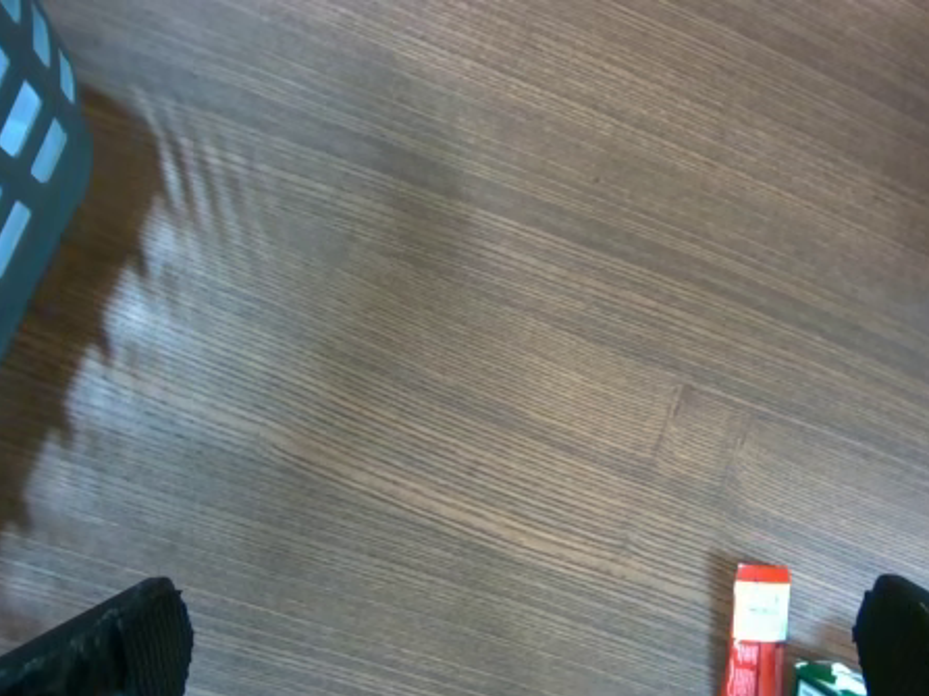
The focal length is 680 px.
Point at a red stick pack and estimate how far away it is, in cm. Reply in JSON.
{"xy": [755, 674], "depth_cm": 29.9}
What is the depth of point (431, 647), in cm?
28.3
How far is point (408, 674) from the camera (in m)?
0.28
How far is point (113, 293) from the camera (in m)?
0.28
